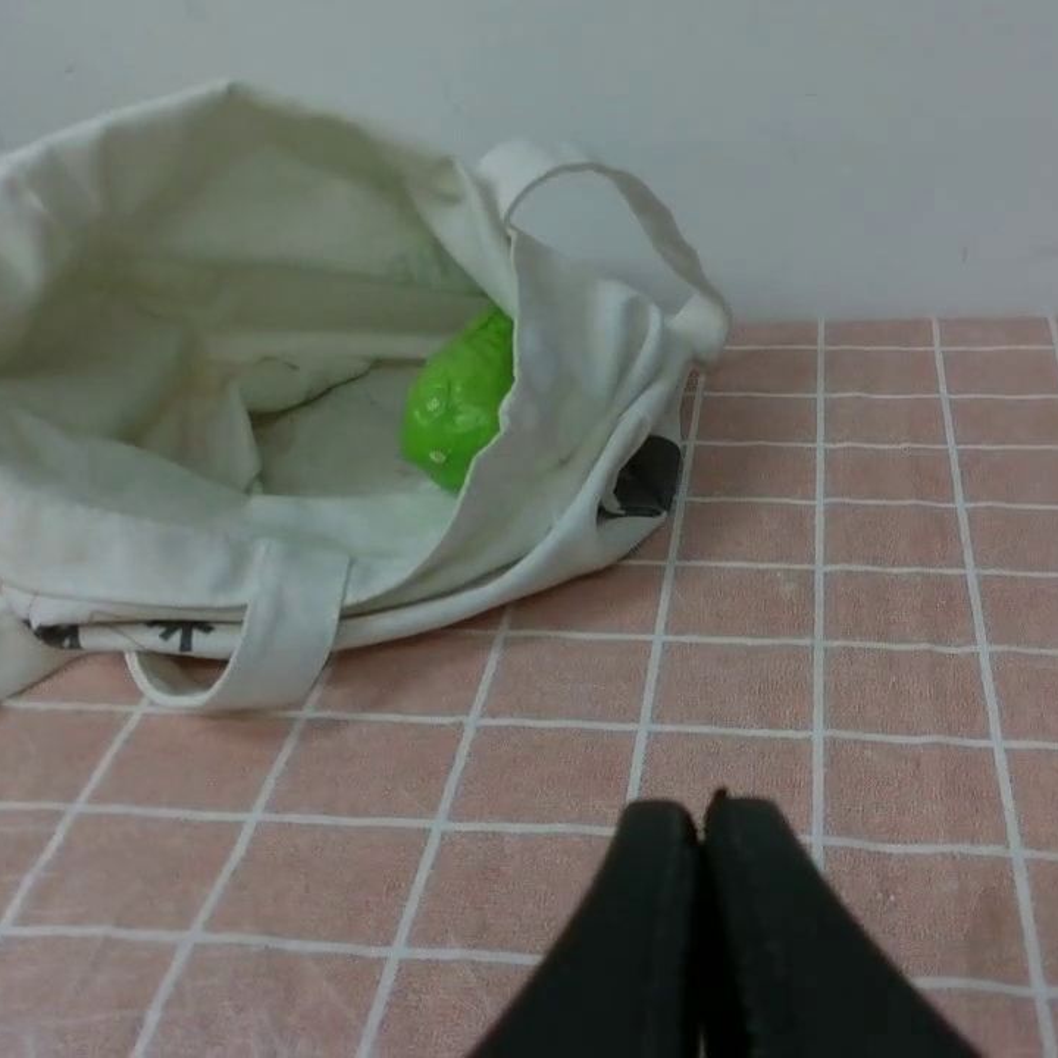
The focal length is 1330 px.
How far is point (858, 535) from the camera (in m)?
0.459
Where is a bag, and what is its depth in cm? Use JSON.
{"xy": [128, 545], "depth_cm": 37.3}
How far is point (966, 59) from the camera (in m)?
0.538
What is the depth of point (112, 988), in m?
0.311
